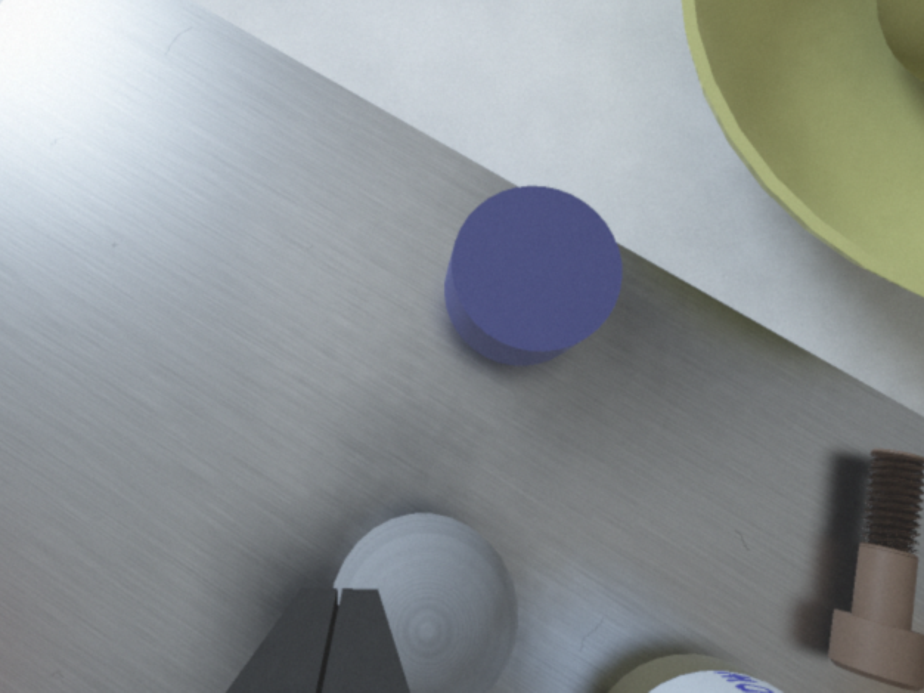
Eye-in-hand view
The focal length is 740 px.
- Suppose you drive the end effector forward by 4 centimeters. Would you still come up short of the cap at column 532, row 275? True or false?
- true
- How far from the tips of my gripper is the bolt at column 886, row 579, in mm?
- 132 millimeters away.
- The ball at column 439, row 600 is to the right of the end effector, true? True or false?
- true
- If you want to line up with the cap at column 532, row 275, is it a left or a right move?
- Easy: right.
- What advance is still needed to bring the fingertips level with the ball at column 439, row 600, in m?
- About 0.029 meters, forward only.
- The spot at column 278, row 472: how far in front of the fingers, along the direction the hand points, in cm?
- 7.3 centimeters along the approach axis.
